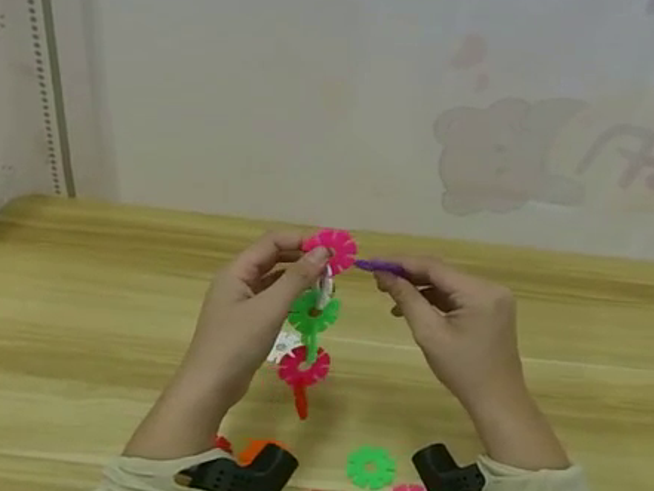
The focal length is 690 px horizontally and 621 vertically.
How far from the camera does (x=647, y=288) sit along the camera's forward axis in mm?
772

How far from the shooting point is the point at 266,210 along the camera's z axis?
812 mm

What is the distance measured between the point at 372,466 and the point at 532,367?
18.8cm

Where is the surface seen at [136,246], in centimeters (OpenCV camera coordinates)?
(-20.9, 0.0, 77.8)

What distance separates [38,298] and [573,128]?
22.83 inches

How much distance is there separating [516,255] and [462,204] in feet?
0.300

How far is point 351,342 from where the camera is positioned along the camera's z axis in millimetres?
776

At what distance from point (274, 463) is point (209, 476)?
0.138 ft

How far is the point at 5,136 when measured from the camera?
751 millimetres

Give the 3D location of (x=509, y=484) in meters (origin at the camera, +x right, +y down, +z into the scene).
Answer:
(0.118, 0.170, 0.447)

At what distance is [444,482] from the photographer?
484 mm

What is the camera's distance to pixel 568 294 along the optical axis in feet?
2.447

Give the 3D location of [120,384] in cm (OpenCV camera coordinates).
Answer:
(-18.1, 13.5, 63.0)

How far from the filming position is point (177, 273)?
74.8 centimetres

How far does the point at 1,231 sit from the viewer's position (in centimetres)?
79.2

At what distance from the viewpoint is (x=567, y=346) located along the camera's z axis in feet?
2.237

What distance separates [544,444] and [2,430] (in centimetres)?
43.0
